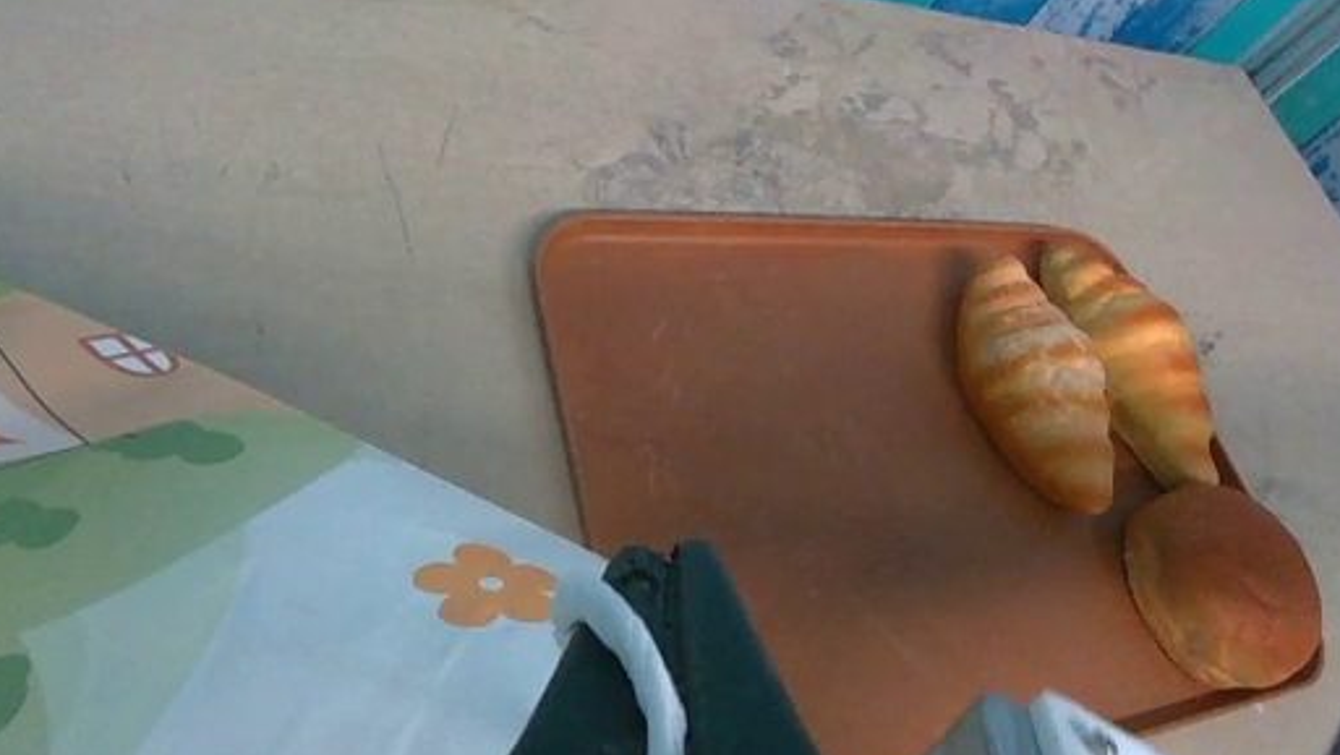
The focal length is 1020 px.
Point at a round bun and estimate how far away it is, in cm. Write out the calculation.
Position in the image: (1221, 586)
Endpoints: (1148, 626), (1302, 549)
Size in the image = √((1302 − 1148)² + (626 − 549)²) = 172 px
Physical size ≈ 8.4 cm
Distance = focal length × physical size ÷ size in the image = 1020 × 8.4 ÷ 172 = 49.8 cm
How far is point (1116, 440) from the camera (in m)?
0.546
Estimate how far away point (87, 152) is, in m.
0.416
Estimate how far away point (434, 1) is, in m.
0.543
